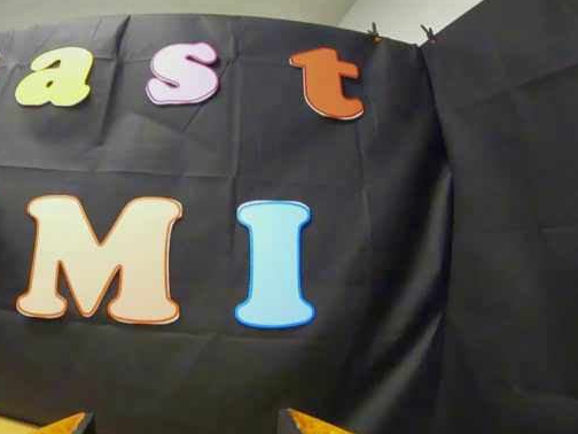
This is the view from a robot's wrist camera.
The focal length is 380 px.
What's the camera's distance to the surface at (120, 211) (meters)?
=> 0.750 m
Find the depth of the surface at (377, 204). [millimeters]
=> 881 mm
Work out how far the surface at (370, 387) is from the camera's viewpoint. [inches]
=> 30.6 in
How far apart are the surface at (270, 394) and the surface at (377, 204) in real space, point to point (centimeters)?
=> 55.1 cm
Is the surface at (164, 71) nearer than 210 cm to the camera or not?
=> Yes
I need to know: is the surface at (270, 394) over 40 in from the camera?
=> No
